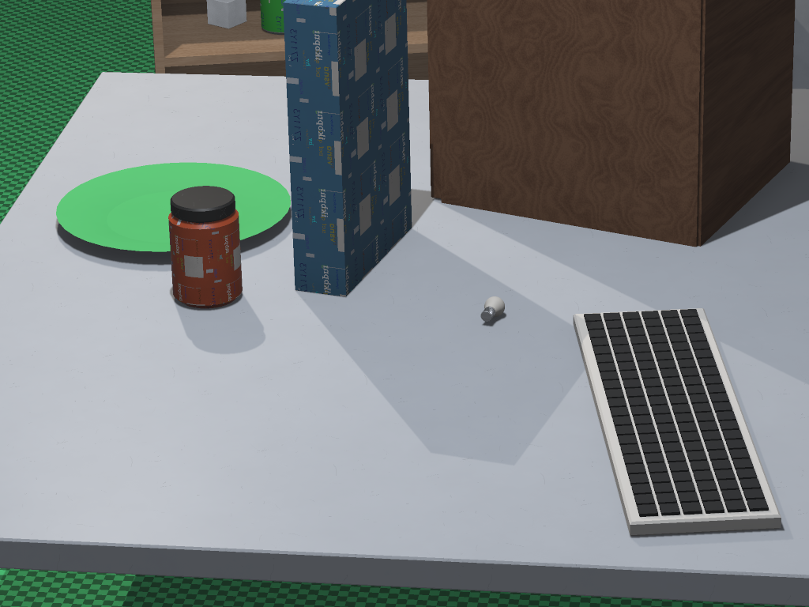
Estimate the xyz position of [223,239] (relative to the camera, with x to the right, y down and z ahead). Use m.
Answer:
(-0.181, -0.064, 2.933)

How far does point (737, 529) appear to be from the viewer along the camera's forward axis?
2.513 meters

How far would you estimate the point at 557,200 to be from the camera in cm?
313.6

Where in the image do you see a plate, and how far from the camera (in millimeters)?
(144, 203), 3213 millimeters

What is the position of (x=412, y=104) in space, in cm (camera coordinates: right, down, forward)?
(1.0, -23.6, 348.8)

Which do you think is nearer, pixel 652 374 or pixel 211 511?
pixel 211 511

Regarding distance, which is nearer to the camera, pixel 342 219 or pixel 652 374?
pixel 652 374

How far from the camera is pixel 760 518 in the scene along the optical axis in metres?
2.510

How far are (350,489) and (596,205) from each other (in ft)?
2.075

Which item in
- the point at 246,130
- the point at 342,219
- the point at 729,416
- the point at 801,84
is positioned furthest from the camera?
the point at 801,84

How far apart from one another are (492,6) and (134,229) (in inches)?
17.75

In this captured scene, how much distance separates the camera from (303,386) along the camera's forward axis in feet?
9.165

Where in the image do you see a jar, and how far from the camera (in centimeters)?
[205, 246], 293.0 centimeters

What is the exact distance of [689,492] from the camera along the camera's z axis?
8.348 ft

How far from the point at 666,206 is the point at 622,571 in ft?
2.295

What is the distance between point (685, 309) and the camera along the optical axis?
2894mm

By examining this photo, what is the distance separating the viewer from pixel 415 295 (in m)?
2.980

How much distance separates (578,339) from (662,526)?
38.8 centimetres

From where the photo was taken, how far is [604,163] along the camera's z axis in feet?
10.141
